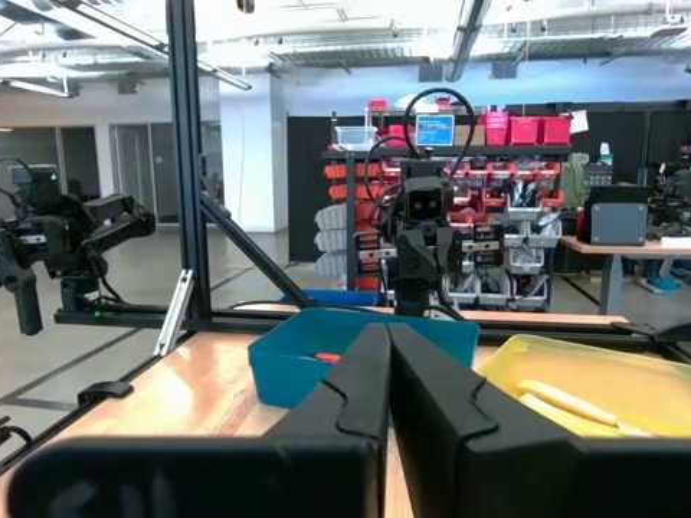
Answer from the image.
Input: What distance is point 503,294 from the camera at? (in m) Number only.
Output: 2.306
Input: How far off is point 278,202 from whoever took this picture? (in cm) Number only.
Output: 546.9
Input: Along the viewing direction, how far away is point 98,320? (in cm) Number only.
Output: 82.2
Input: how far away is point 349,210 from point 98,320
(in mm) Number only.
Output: 1982
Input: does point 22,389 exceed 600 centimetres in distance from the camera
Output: no
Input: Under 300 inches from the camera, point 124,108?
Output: yes
